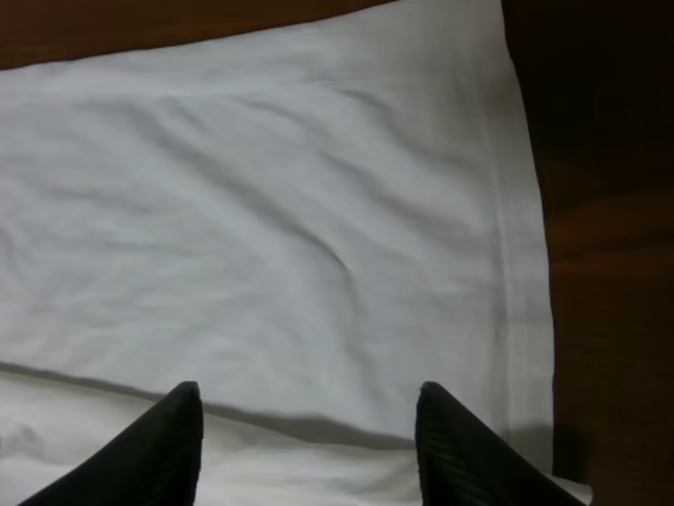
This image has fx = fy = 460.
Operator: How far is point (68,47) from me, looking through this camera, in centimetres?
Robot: 25.3 centimetres
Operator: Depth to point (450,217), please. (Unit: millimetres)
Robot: 223 millimetres
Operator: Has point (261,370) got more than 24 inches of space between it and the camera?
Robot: no
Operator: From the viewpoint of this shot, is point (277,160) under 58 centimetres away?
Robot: yes
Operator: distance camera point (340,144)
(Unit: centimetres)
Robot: 23.0 centimetres
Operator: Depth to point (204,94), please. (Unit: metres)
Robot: 0.241 metres
